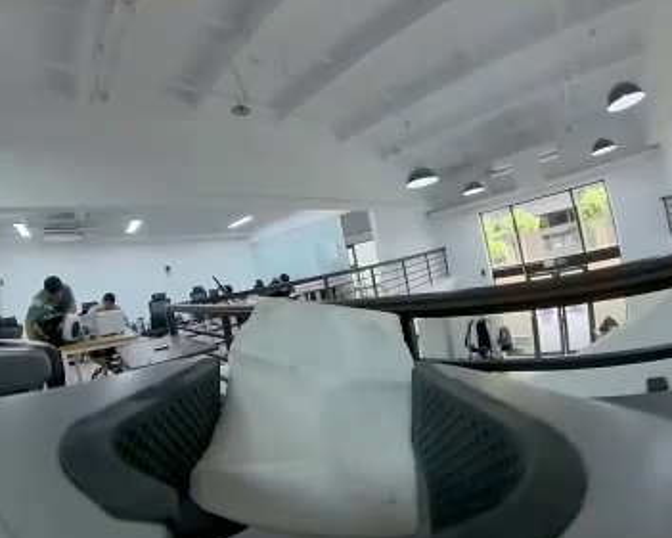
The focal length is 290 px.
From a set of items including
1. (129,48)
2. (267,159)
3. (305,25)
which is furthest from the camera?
(267,159)

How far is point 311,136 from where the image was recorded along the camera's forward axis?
5009 millimetres

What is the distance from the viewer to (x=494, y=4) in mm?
2509

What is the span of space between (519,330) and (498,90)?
6.878 m

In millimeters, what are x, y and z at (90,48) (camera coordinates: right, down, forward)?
(-2339, -2030, 1724)

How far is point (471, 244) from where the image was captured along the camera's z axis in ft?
24.101

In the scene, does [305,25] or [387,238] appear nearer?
[305,25]

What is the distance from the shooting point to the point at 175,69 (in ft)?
8.983

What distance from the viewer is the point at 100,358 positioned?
3560mm

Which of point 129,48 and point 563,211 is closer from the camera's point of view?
point 129,48

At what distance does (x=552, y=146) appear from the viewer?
5447 mm

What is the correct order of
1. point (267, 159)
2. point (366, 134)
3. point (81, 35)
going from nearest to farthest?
point (81, 35), point (267, 159), point (366, 134)

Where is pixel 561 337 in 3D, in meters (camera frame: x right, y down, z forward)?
(6.701, 2.215, 7.549)

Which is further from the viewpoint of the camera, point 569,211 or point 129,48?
point 569,211

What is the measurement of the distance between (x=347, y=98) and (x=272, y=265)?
4030 millimetres

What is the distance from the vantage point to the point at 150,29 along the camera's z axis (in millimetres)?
2009

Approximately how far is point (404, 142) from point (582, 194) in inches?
181.69

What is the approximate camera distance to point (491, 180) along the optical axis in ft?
22.482

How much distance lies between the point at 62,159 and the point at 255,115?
9.587 feet

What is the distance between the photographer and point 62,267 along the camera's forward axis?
5522 millimetres

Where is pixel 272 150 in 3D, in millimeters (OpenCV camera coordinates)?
(-1038, -1948, 4434)

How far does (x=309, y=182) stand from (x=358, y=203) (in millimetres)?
1343

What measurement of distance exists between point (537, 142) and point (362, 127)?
4.342 metres
